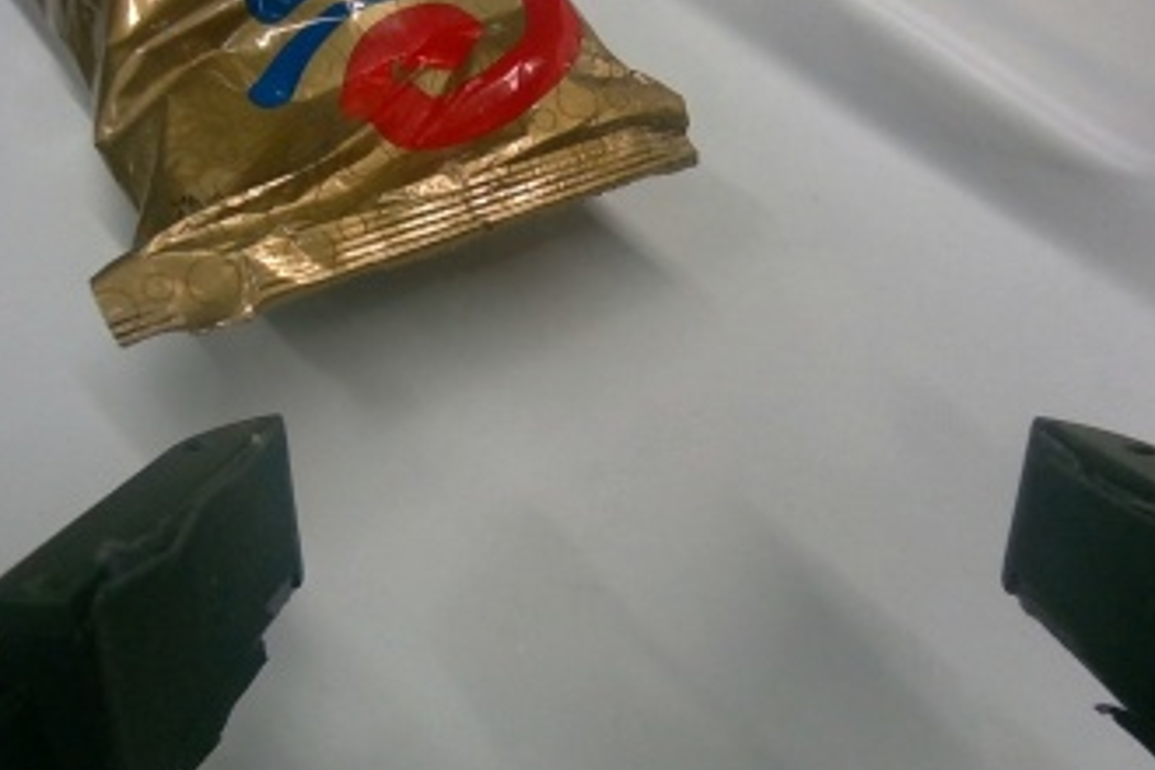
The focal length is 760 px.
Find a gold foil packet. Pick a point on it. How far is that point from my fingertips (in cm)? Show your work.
Where the fingertips would meet: pixel (643, 446), depth ≈ 11.2 cm
Gold foil packet: pixel (344, 120), depth ≈ 12.0 cm
Ahead = object depth − fingertip depth = 12.0 − 11.2 = 0.8 cm
Right of the fingertips ≈ -4.6 cm
Down from the fingertips ≈ -5.1 cm
Distance = √(ahead² + right² + down²) = √(0.8² + (-4.6)² + (-5.1)²) = 6.9 cm
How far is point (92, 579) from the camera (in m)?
0.056
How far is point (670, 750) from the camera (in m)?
0.116
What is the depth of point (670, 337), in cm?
14.9
